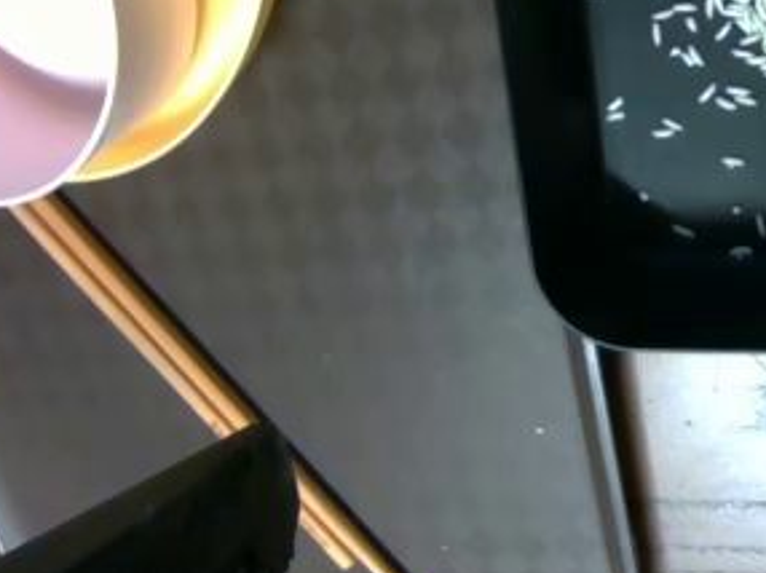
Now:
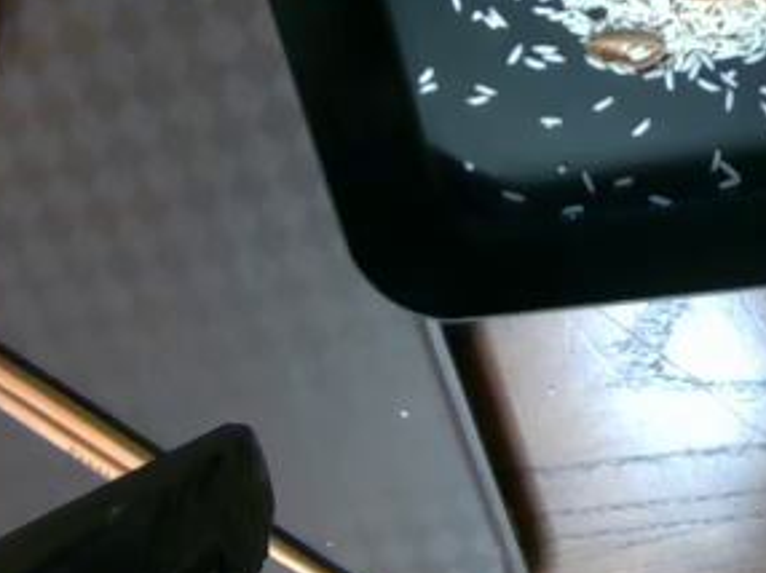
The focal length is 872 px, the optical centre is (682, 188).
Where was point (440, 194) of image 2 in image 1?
[612, 219]
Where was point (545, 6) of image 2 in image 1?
[744, 50]
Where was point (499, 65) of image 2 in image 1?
[689, 102]
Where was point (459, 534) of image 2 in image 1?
[574, 555]
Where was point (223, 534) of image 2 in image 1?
on the gripper
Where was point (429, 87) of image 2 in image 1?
[617, 115]
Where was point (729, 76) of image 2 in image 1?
out of view
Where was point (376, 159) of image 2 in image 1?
[563, 181]
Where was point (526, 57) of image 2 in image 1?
[717, 97]
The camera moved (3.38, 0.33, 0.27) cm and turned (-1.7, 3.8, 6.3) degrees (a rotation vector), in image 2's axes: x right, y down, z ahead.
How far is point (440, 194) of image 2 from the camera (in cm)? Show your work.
Match in image 1: (612, 219)
Lens distortion: small
With the camera's turn undone = (612, 219) rotated by (1.7, -3.8, -6.3) degrees = (556, 204)
Disparity in x = 556 - 440 = 116 px
Pixels from centre = 556 - 682 = -126 px
Depth = (focal length × move right - pixels from centre × move ahead) / disparity = (872 × 3.38 - (-126) × 0.27) / 116 = (2947.36 - (-34.02)) / 116 = 2981.38 / 116 = 25.7 cm
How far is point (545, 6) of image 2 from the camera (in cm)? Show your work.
Match in image 1: (744, 50)
Lens distortion: small
With the camera's turn undone = (744, 50) rotated by (1.7, -3.8, -6.3) degrees = (669, 21)
Disparity in x = 669 - 545 = 124 px
Pixels from centre = 669 - 682 = -13 px
Depth = (focal length × move right - pixels from centre × move ahead) / disparity = (872 × 3.38 - (-13) × 0.27) / 124 = (2947.36 - (-3.51)) / 124 = 2950.87 / 124 = 23.8 cm
